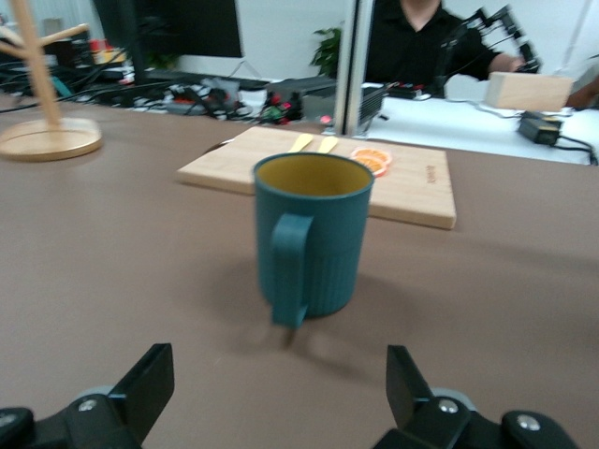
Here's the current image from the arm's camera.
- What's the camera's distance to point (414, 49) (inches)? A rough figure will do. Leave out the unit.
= 51
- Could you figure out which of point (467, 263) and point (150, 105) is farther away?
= point (150, 105)
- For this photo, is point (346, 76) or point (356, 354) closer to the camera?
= point (356, 354)
